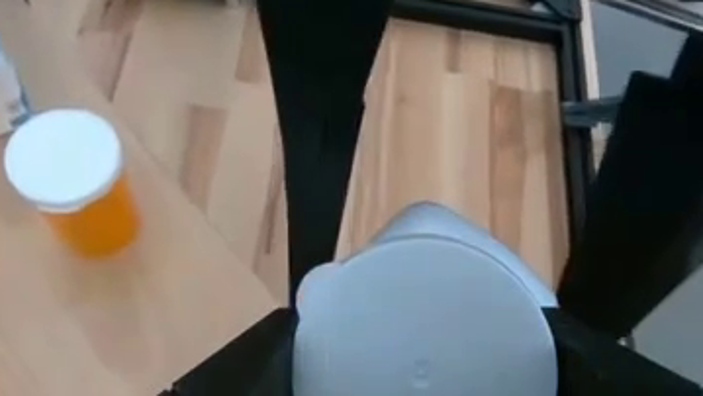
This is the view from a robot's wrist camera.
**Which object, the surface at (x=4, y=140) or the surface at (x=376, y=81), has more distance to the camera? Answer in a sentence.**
Of the pair the surface at (x=4, y=140) and the surface at (x=376, y=81), the one farther out is the surface at (x=376, y=81).

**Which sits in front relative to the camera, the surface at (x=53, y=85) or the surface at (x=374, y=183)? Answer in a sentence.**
Between the surface at (x=374, y=183) and the surface at (x=53, y=85), the nearer to the camera turns out to be the surface at (x=53, y=85).

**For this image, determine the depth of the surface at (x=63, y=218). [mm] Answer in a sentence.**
In this image, the depth of the surface at (x=63, y=218) is roughly 272 mm.

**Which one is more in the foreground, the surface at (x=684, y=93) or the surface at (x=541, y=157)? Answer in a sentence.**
Comparing how far the surface at (x=684, y=93) and the surface at (x=541, y=157) are from the camera, the nearer is the surface at (x=684, y=93).

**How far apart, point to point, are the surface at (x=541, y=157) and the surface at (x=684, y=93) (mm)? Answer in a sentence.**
From the surface at (x=541, y=157) to the surface at (x=684, y=93) it is 436 mm.

